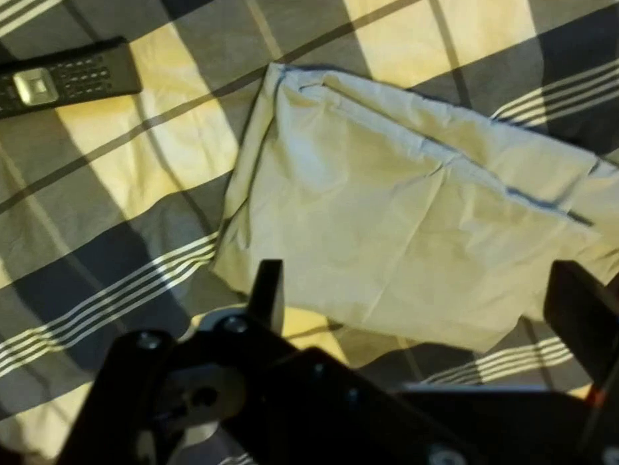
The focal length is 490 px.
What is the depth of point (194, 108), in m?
0.50
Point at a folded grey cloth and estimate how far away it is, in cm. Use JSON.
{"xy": [356, 218], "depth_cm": 54.9}
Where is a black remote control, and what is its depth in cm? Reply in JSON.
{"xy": [44, 82], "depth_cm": 48.3}
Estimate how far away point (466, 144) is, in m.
0.52
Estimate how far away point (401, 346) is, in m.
0.63
